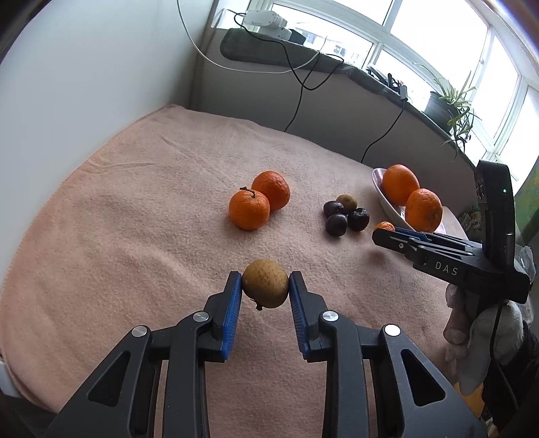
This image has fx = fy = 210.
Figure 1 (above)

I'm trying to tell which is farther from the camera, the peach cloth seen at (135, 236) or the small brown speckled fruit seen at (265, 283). The peach cloth.
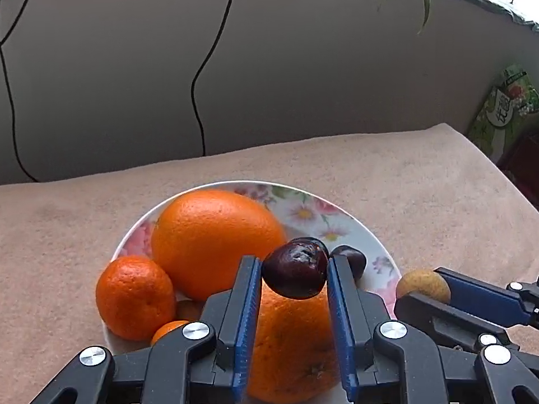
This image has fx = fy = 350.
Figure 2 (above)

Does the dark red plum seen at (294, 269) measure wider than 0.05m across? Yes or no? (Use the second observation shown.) No.
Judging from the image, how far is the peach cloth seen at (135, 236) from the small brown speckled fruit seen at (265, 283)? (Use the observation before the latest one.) 0.115m.
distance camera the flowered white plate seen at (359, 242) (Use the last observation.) 0.230m.
